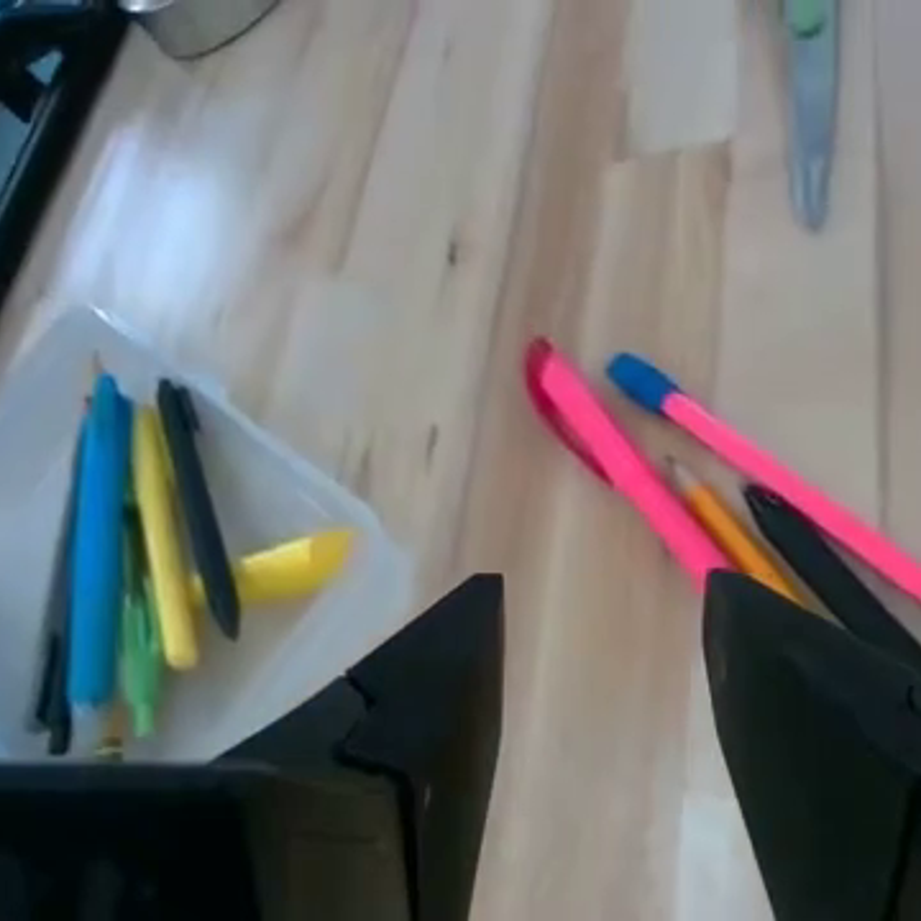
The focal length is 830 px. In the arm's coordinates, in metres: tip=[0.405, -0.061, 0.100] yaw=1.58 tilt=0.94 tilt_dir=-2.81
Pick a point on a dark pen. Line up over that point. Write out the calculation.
Dark pen: pixel (819, 566)
Where the gripper would land: (761, 757)
Offset right in the image ≈ 0.021 m
Offset up in the image ≈ 0.041 m
Image right, in the arm's axes = (cos(yaw), sin(yaw)) = (cos(1.58), sin(1.58)) = (-0.009, 1.000)
Image up, in the arm's axes = (-sin(yaw), cos(yaw)) = (-1.000, -0.009)
Move = offset right × image right + offset up × image up = 0.021 × (-0.009, 1.000) + 0.041 × (-1.000, -0.009) = (-0.041, 0.021) m
New position = tip + move = (0.405, -0.061) + (-0.041, 0.021) = (0.364, -0.040) m
Length of the move = √((-0.041)² + 0.021²) = 0.046 m
Already lined up (within 0.02 m)? 0.046 ≥ 0.02, so no
